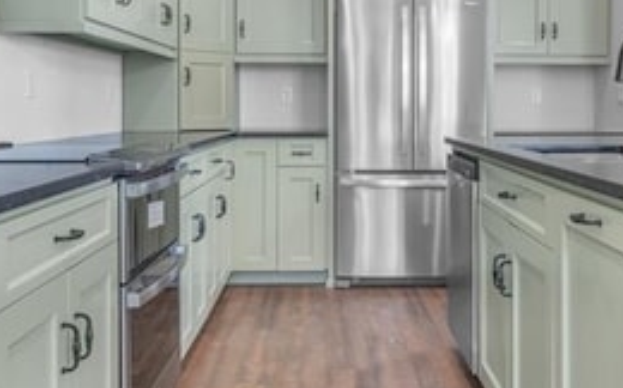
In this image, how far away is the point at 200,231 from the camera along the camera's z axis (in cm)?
308

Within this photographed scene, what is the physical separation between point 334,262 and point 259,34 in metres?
1.46

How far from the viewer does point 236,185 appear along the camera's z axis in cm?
415

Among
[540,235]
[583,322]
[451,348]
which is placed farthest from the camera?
[451,348]

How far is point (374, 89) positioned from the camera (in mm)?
3940

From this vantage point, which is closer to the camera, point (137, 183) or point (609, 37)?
point (137, 183)

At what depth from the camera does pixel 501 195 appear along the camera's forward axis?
211cm

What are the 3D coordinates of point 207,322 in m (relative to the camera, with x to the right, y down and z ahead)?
(-0.49, 0.61, 3.53)

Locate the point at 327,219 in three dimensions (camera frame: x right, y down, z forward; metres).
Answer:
(0.11, 0.14, 4.16)

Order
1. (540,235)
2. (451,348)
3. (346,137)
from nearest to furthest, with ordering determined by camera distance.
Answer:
(540,235) → (451,348) → (346,137)

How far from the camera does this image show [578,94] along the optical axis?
448 centimetres

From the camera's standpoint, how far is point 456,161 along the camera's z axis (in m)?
2.77

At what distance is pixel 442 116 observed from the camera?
3.95 meters

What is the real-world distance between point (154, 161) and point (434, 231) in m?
2.32

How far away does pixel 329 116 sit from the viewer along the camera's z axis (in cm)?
402

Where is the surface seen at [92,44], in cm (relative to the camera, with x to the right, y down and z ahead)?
(-101, -72, 328)

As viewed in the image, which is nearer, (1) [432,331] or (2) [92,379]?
(2) [92,379]

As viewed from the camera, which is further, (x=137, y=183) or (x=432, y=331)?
(x=432, y=331)

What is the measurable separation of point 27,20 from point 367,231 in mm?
2241

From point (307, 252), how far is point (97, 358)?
2.44 metres

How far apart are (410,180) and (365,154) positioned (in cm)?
31

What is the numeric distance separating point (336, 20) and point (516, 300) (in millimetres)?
2385

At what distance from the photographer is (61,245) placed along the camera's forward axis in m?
1.56
